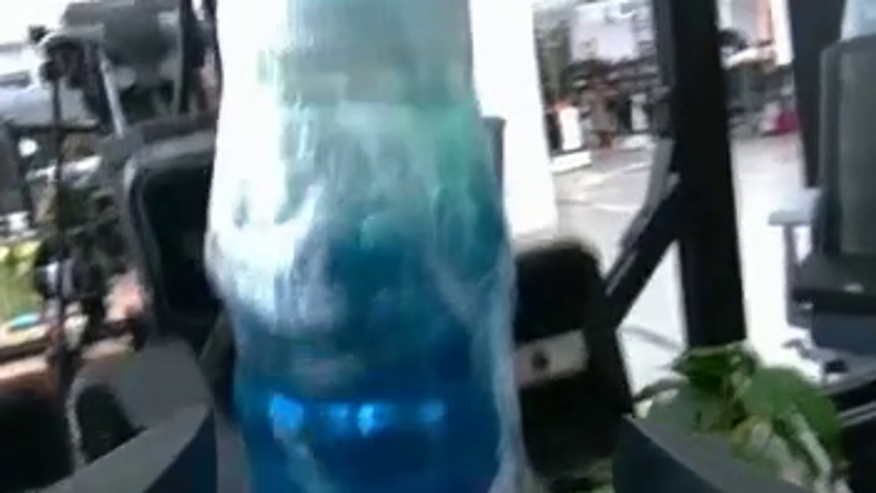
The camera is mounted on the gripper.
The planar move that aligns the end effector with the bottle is 1 cm to the left and 3 cm up.
